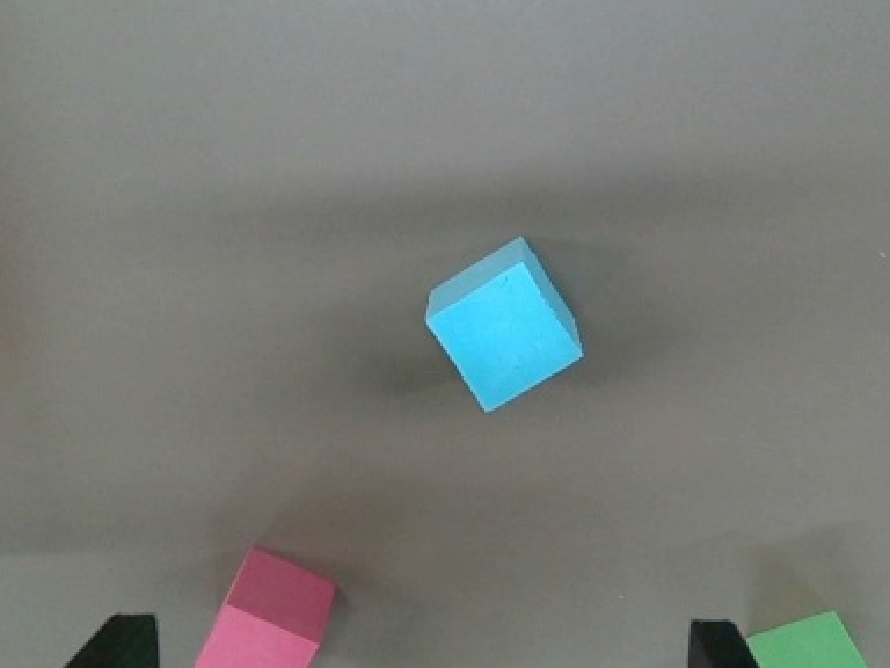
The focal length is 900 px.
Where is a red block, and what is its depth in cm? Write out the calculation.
Location: (263, 643)
Edges: (222, 612), (314, 655)
Size in pixels = sqrt((314 - 222)**2 + (655 - 612)**2) = 102 px
Real size ~ 5.9 cm
Depth = focal length * real size / size in pixels = 900 * 5.9 / 102 = 52.1 cm
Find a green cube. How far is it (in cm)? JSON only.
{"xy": [810, 659], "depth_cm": 54.5}
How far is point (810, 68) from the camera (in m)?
0.475
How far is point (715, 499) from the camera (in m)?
0.552
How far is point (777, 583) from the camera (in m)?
0.570
